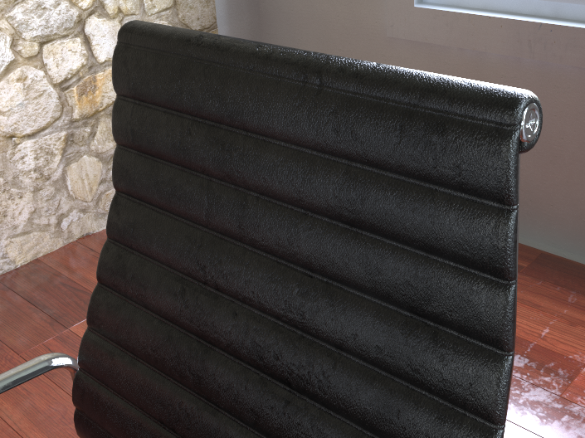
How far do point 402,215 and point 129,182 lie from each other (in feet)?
1.07

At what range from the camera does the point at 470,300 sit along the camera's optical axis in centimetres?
50

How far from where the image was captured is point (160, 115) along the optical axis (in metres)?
0.68

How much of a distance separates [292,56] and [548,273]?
1.77 meters

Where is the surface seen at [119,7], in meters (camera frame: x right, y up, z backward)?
(-0.55, 0.68, -2.35)

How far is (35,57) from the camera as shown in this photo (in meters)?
2.20

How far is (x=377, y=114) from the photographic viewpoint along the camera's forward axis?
0.51m

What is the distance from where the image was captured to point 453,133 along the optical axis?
471 millimetres

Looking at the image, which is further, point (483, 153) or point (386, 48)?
point (386, 48)

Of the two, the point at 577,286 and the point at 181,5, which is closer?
the point at 577,286

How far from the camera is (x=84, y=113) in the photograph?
238 centimetres

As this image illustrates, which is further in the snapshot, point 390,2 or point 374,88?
point 390,2

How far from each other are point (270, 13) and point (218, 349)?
7.53ft

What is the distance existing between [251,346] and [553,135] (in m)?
1.75

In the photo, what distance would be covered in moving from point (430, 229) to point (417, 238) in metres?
0.01

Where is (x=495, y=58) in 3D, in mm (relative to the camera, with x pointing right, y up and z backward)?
(618, 488, -2191)

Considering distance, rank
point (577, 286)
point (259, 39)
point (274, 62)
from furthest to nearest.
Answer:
point (259, 39), point (577, 286), point (274, 62)

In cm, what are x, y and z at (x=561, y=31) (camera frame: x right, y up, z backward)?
(75, 52, -201)

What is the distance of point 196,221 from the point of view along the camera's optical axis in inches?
26.9

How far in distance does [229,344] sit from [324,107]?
0.80 ft

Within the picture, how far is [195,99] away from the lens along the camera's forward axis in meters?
0.63

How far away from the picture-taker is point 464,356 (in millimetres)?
513

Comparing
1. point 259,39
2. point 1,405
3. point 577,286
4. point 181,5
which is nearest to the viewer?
point 1,405
